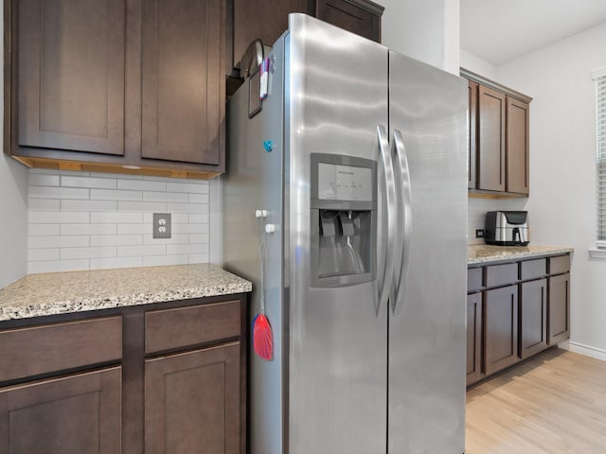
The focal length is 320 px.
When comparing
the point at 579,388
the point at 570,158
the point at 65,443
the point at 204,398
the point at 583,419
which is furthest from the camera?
the point at 570,158

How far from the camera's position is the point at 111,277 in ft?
4.63

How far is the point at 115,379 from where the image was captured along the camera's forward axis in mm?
1082

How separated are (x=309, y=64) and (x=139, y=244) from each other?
1238mm

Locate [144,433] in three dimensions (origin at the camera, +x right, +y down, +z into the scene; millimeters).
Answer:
(-560, 730, 1136)

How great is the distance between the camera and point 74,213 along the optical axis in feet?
5.06

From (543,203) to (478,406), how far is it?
2140 mm

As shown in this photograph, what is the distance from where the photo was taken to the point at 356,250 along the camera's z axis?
48.6 inches

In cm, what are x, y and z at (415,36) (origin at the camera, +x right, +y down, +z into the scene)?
(67, -113, 191)

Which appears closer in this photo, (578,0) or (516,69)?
(578,0)

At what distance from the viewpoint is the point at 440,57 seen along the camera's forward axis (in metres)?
1.74

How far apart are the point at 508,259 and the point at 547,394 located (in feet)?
3.09

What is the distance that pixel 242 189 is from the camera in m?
1.46

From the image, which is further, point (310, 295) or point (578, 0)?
point (578, 0)

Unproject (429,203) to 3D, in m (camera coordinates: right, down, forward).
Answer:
(0.55, -0.10, 1.41)

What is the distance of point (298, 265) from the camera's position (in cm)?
107

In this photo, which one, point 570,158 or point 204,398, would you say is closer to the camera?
point 204,398

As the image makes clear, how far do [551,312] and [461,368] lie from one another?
69.9 inches

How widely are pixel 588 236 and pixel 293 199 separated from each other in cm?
313

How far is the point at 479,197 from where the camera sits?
3225 mm

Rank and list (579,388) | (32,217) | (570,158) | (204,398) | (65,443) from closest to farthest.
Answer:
(65,443)
(204,398)
(32,217)
(579,388)
(570,158)

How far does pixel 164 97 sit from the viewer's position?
142cm

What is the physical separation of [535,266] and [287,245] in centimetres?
244
